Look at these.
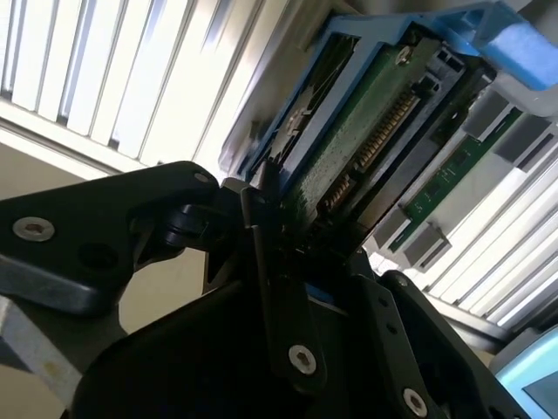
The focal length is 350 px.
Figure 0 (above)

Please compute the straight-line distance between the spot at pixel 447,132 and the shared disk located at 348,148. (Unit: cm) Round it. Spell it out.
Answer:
Three centimetres
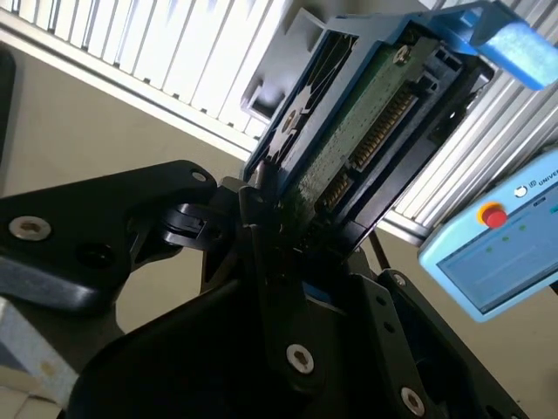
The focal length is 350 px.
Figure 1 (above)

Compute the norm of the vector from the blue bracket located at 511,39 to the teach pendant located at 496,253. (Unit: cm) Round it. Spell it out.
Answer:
Fifty-six centimetres
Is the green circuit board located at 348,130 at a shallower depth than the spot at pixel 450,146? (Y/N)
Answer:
Y
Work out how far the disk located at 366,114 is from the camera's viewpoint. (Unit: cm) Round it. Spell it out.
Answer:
Eleven centimetres
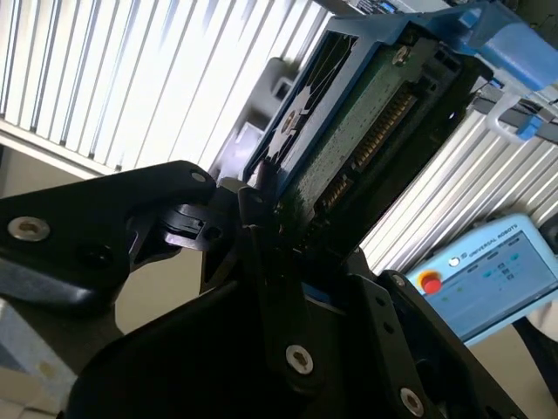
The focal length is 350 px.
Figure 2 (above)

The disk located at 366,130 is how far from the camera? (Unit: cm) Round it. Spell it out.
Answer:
Ten centimetres
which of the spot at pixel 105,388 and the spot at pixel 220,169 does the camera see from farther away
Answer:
The spot at pixel 220,169
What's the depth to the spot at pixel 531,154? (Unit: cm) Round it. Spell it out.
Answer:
Forty-nine centimetres
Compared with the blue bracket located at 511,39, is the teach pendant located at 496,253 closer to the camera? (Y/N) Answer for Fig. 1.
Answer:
N
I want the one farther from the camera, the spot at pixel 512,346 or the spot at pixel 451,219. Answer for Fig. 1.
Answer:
The spot at pixel 512,346
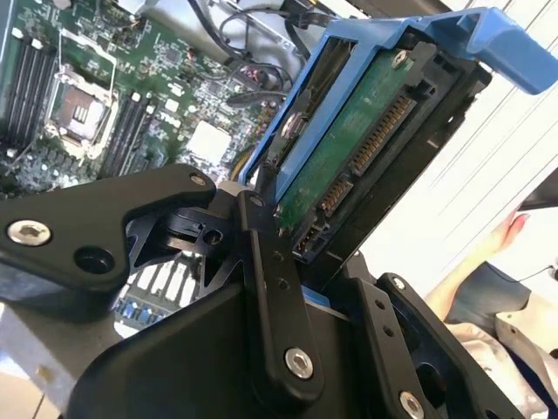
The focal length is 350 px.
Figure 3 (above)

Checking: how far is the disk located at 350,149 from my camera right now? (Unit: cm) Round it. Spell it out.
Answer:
Eleven centimetres
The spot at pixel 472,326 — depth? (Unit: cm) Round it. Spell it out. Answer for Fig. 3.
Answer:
Ninety-seven centimetres
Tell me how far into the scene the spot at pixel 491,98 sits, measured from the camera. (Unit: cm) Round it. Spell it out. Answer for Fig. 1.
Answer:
Forty-five centimetres
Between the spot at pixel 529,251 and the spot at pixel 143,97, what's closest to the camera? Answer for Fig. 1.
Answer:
The spot at pixel 143,97
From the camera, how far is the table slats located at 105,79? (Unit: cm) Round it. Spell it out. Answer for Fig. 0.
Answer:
Twenty-five centimetres
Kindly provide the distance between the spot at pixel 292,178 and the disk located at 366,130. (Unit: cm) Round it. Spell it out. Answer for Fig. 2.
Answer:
Four centimetres
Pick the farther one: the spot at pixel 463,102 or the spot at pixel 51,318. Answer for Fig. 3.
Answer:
The spot at pixel 463,102
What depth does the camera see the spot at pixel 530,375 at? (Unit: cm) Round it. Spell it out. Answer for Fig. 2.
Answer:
Two hundred twenty centimetres
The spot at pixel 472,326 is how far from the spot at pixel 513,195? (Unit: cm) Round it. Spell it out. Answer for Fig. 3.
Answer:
Fifty-eight centimetres
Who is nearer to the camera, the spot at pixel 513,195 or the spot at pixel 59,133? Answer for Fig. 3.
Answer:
The spot at pixel 59,133
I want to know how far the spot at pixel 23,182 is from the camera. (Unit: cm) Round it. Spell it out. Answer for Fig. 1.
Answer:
One hundred forty-six centimetres
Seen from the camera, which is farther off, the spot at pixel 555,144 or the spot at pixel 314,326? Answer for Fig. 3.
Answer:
The spot at pixel 555,144
